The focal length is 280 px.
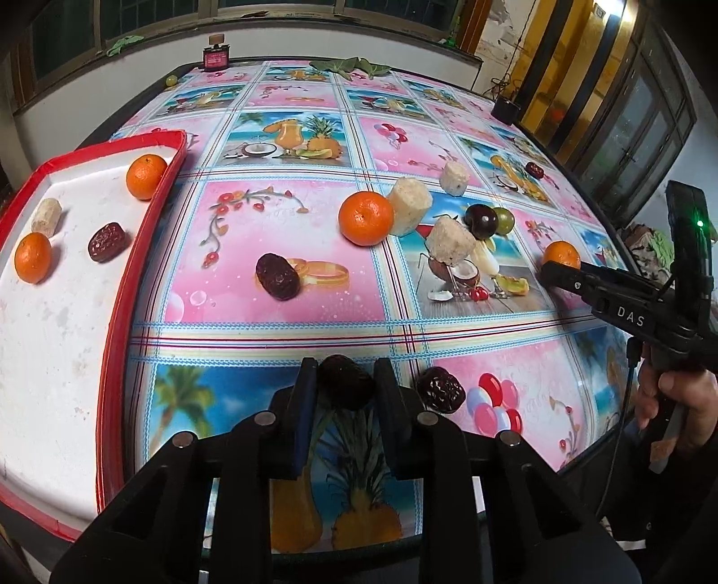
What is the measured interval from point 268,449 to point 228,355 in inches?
2.72

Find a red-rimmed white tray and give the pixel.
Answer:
[75, 322]

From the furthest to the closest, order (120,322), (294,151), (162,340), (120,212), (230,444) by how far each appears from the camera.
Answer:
(294,151)
(120,212)
(162,340)
(120,322)
(230,444)

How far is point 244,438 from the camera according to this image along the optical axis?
6.8 cm

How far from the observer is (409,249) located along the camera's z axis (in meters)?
0.186

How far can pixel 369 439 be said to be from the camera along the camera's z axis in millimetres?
116

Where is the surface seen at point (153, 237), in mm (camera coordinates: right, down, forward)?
(-134, -39, 156)

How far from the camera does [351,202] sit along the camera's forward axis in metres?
0.163

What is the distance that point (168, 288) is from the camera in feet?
0.456

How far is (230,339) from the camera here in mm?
131

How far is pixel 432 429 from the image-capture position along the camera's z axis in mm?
72

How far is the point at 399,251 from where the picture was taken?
0.601 feet

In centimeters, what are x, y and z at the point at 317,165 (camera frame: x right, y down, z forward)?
(-2.5, -11.4, 22.5)

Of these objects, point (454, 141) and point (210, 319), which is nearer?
point (210, 319)

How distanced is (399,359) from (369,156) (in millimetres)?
199

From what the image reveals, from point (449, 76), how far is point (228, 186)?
154.6 centimetres

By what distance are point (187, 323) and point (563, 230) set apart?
0.396 m

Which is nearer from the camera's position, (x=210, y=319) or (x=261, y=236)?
(x=210, y=319)
